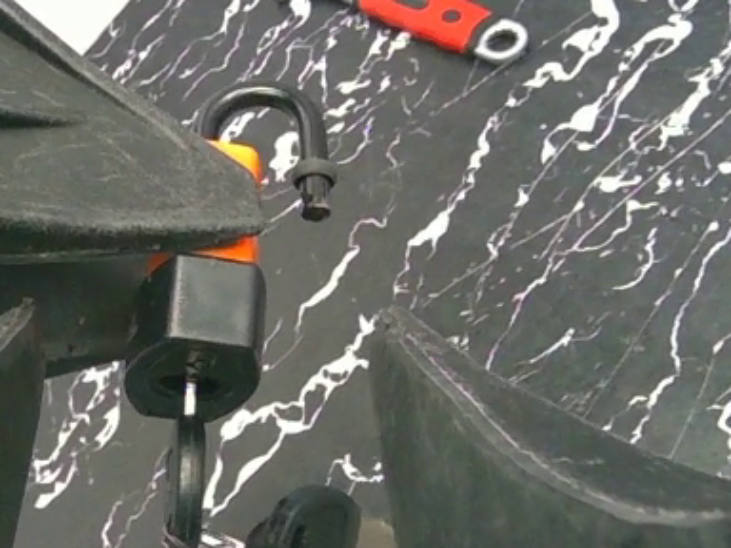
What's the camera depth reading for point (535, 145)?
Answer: 50.9 cm.
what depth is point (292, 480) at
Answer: It's 45.5 cm away.
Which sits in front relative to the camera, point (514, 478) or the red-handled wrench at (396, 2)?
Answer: point (514, 478)
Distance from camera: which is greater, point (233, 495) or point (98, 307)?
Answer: Point (233, 495) is the more distant one.
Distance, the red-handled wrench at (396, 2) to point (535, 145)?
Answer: It comes to 15.6 cm.
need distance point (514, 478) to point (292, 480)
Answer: About 38.8 cm, straight-line.
